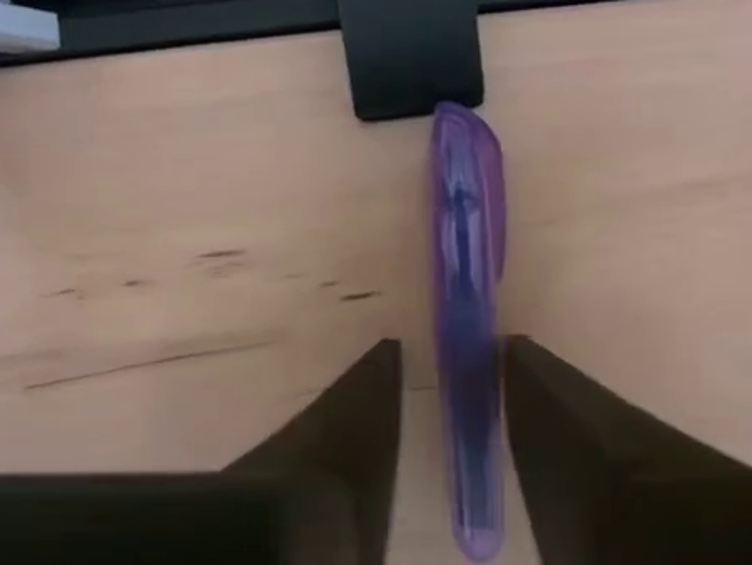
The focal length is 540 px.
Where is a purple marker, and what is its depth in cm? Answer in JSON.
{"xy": [465, 147], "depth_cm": 9.6}
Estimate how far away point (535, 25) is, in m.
0.108
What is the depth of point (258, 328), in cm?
11.0
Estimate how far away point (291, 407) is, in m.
0.111
